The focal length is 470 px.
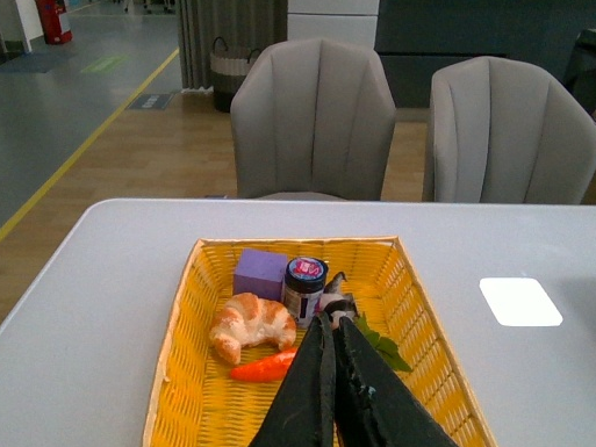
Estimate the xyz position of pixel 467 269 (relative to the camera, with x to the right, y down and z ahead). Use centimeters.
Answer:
(25.0, 6.9, 68.8)

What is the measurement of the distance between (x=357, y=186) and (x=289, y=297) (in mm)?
826

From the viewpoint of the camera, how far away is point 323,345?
8.6cm

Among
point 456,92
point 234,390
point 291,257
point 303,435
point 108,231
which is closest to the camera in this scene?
point 303,435

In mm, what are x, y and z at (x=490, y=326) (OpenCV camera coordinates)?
(242, 130, 584)

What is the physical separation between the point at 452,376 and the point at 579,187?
0.967 metres

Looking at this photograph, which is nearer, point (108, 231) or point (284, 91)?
point (108, 231)

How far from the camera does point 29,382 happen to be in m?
0.489

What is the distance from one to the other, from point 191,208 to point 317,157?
1.894ft

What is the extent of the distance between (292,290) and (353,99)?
827 millimetres

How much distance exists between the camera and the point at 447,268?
2.261 feet

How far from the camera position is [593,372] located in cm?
52.5

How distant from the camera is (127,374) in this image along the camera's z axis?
49.9cm

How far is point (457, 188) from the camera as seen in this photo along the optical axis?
1.177 metres

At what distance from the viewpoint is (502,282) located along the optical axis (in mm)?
666

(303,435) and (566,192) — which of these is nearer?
(303,435)

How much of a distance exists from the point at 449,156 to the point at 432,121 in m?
0.093

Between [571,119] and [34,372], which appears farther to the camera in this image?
[571,119]

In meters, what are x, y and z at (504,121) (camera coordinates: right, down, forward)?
(0.526, -0.260, 1.193)

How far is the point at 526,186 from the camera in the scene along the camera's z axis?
1.253 metres

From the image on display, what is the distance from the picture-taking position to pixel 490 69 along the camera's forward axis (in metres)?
1.184

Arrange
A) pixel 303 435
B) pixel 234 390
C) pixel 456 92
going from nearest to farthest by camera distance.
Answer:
pixel 303 435
pixel 234 390
pixel 456 92

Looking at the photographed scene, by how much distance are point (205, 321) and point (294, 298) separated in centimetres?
11.0
